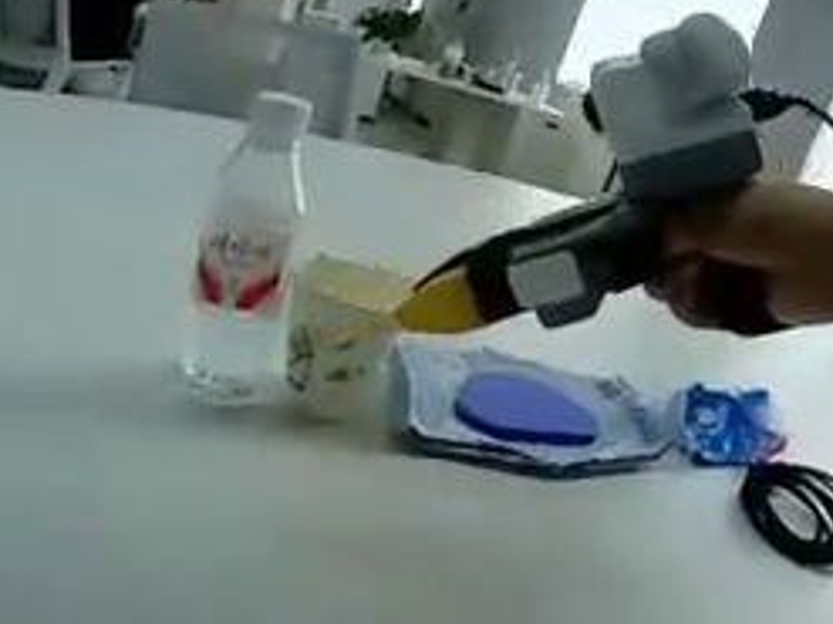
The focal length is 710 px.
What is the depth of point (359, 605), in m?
0.30
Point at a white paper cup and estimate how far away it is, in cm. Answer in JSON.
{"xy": [342, 305], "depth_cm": 38.3}
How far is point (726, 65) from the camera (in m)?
0.26
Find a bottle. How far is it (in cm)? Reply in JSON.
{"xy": [247, 241], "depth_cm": 34.2}
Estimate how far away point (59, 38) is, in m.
1.88
